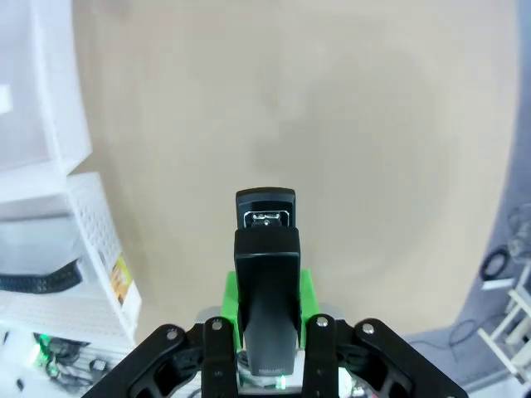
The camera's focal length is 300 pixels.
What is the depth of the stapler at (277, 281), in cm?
11.6
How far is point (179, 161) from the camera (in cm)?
29.3
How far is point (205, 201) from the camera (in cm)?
31.3
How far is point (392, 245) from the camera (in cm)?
34.1
